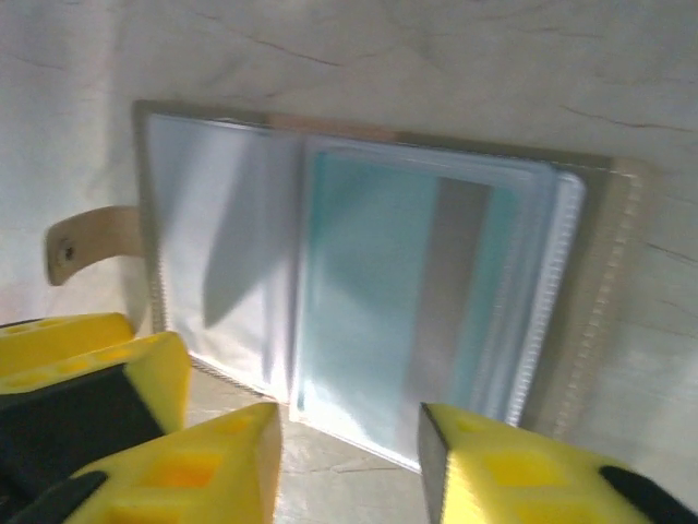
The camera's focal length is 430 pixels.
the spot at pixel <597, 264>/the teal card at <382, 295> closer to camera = The spot at pixel <597, 264>
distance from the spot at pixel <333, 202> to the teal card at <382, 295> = 3 cm
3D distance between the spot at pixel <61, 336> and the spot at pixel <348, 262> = 14 cm
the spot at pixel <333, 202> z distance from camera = 12 cm
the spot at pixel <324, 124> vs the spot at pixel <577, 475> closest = The spot at pixel <577, 475>
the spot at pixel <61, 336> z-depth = 18 cm
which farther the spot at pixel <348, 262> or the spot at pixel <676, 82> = The spot at pixel <348, 262>
